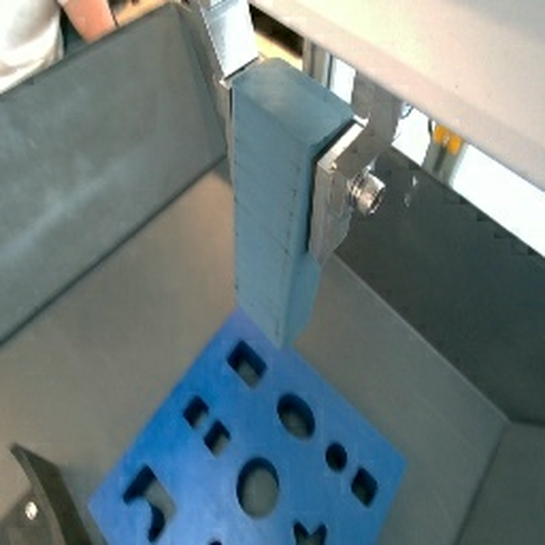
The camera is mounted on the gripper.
> Could you work out the distance between pixel (x=90, y=471) and pixel (x=152, y=258)?
A. 23.0 cm
B. 39.2 cm
A
> Depth comparison between pixel (x=35, y=216) and pixel (x=90, y=471): which is farther?
A. pixel (x=90, y=471)
B. pixel (x=35, y=216)
B
> How far back from pixel (x=220, y=490) is pixel (x=147, y=120) along the optical axis?
A. 44.3 cm
B. 92.5 cm
C. 10.2 cm
D. 21.2 cm
D
> From this vantage point, how far off is pixel (x=30, y=497)?
A. 36.3 cm
B. 65.8 cm
A
